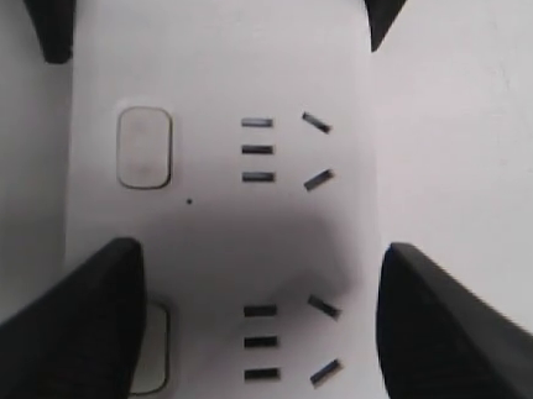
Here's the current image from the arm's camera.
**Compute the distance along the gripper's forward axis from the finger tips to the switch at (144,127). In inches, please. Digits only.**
1

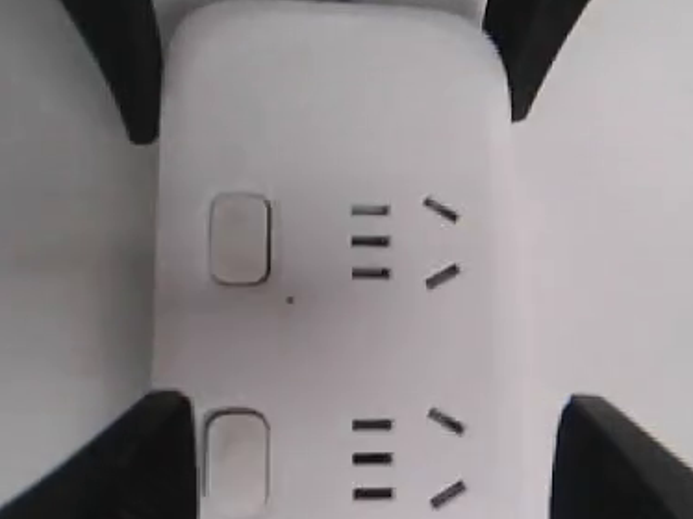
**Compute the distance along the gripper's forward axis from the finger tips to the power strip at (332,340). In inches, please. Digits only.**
2

